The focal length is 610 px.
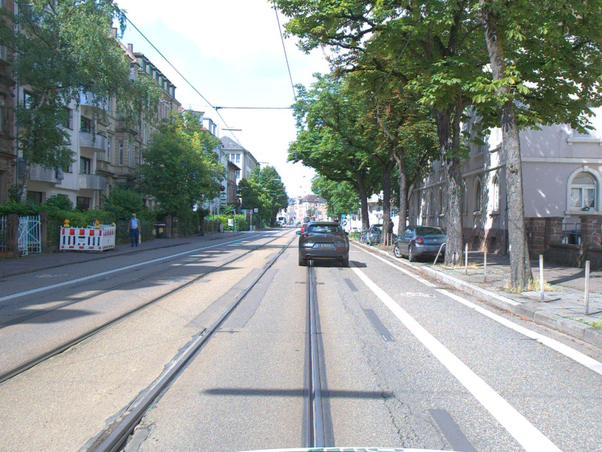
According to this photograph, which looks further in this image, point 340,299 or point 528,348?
point 340,299

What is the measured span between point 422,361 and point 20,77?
29.6m

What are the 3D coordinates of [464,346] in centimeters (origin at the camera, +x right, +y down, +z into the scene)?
(213, 149, 784)

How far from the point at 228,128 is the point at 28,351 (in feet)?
146

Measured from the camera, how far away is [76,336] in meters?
8.31

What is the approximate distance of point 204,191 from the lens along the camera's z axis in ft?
172

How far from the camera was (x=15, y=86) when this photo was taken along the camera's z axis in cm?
3021

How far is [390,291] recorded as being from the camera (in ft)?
46.5

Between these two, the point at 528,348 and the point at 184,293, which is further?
the point at 184,293

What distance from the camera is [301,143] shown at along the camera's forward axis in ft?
163

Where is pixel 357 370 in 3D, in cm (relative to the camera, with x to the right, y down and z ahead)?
(60, 146, 644)

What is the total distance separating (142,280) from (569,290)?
10609 millimetres

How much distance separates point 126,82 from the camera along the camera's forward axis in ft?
97.2

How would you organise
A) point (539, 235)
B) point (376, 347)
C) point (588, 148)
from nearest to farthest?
point (376, 347) → point (539, 235) → point (588, 148)

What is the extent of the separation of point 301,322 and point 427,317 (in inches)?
90.8

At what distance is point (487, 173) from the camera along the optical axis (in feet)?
101

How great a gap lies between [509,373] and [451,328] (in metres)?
2.92

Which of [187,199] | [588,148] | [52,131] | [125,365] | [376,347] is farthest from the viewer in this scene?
[187,199]

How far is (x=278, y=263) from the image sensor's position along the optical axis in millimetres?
23067

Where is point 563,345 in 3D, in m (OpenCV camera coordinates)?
(3.52, 1.52, 8.04)

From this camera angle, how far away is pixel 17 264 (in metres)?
20.6

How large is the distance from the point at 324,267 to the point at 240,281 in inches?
216

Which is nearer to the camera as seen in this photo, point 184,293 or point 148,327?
point 148,327
